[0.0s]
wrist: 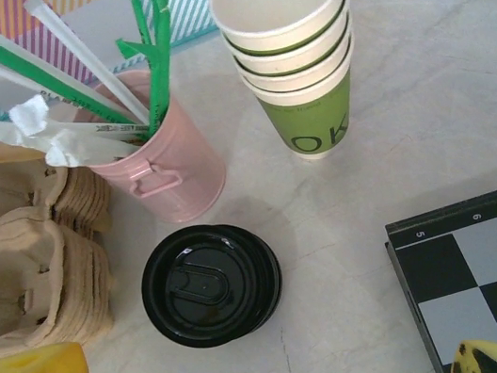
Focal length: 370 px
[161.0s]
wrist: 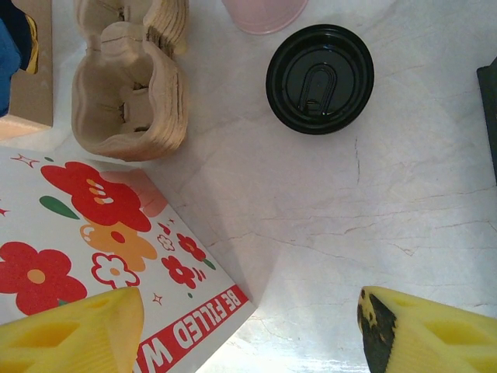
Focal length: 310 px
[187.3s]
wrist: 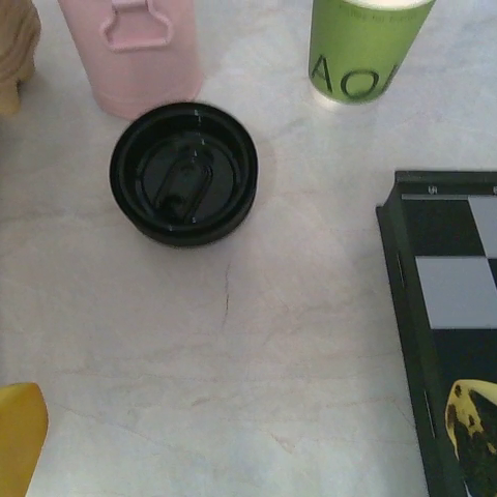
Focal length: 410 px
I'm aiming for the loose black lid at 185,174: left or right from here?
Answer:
left
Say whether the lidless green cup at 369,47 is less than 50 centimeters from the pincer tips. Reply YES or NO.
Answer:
YES
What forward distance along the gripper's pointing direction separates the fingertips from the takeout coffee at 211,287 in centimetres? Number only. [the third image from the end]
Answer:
17.0
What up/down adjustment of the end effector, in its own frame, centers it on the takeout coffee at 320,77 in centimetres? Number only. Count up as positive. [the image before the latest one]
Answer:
+4.0
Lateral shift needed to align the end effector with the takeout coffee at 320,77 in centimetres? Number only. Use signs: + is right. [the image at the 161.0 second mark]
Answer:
+6.5
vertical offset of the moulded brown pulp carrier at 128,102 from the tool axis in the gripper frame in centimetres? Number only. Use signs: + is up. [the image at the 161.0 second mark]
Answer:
+1.1
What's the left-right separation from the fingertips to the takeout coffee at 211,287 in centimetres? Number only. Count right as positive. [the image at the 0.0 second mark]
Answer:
-4.3
